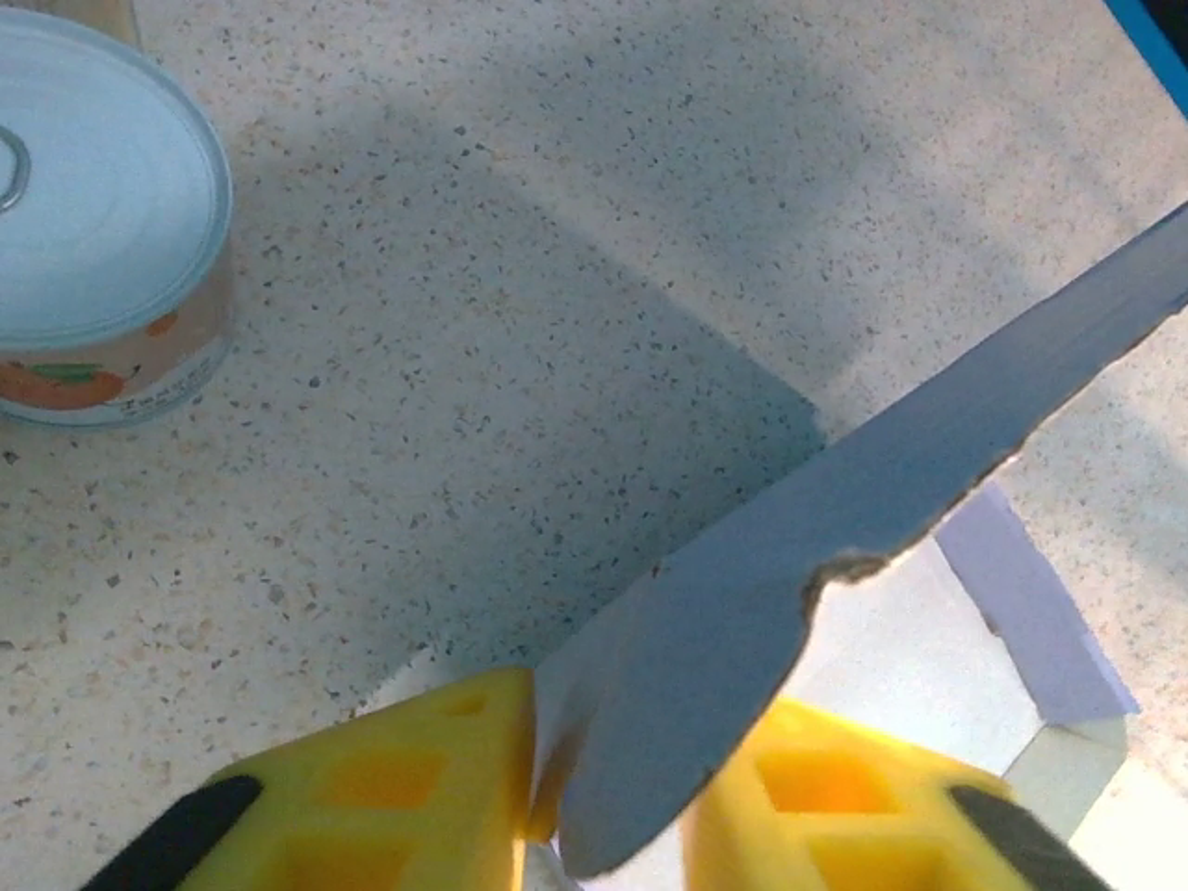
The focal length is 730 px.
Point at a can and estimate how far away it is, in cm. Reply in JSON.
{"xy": [117, 283], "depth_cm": 14.7}
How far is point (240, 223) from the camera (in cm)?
22.0
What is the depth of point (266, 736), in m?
0.189
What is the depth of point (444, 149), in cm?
25.6
